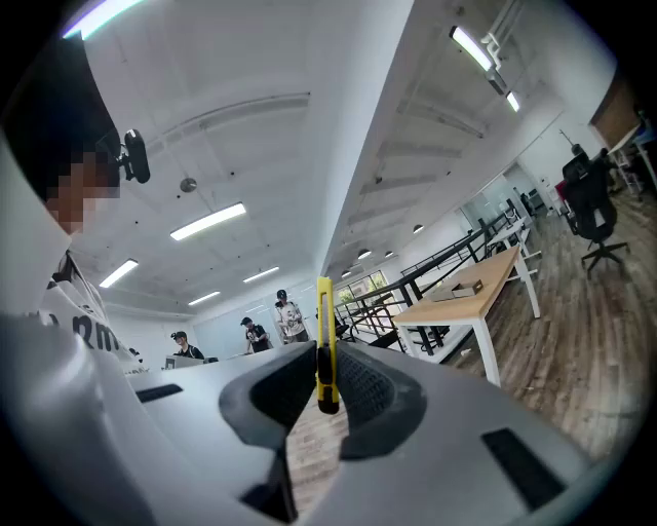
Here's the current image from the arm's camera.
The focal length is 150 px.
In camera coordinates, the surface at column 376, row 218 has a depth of 5.94 m.
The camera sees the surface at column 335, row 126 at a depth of 1.34 m.
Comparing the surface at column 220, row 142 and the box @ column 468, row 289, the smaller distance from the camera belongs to the box @ column 468, row 289.
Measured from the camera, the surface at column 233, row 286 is 5.69 m away.
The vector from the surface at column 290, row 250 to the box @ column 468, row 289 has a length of 5.64 m.
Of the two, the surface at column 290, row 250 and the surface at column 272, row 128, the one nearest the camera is the surface at column 272, row 128.
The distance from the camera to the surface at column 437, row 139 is 2.95 m.
